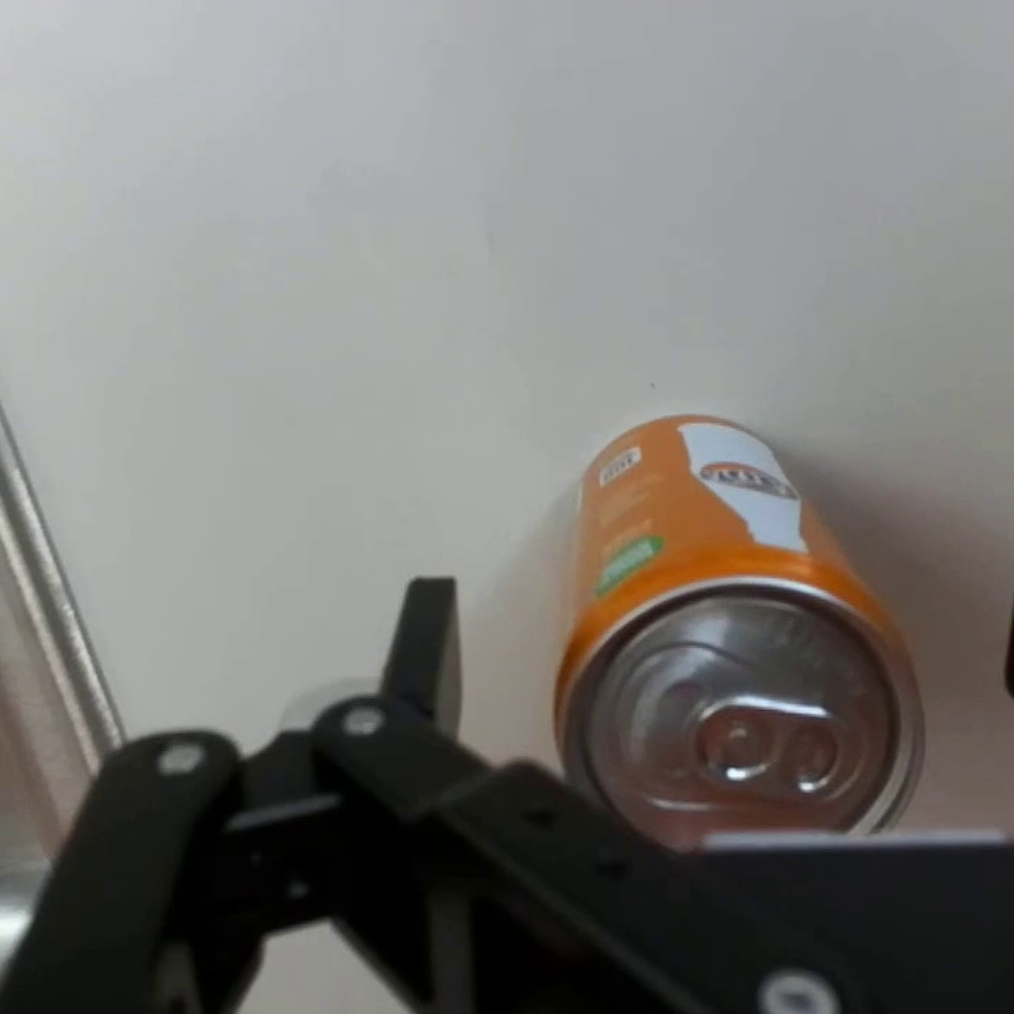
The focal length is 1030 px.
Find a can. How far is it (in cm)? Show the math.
Location: (735, 673)
Opposite edges: (567, 644), (883, 611)
Size in the image = √((883 - 567)² + (644 - 611)²) = 318 px
Actual size ≈ 4.6 cm
Distance = focal length × actual size / size in the image = 1030 × 4.6 / 318 = 14.9 cm
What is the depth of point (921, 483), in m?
0.24
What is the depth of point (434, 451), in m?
0.25
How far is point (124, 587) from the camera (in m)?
0.26
